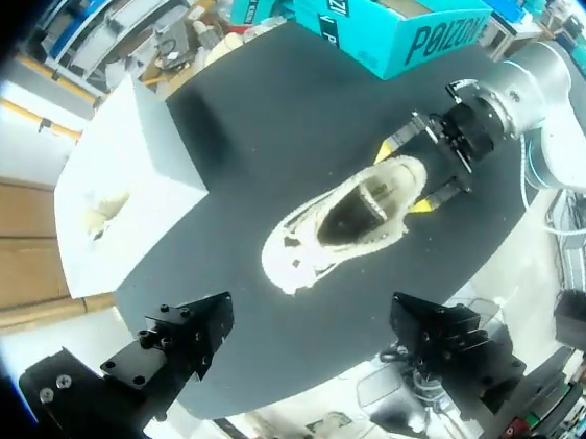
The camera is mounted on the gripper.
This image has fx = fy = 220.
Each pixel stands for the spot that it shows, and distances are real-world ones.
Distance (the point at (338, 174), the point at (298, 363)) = 12.9 inches
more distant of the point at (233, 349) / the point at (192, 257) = the point at (192, 257)
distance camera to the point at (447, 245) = 11.8 inches
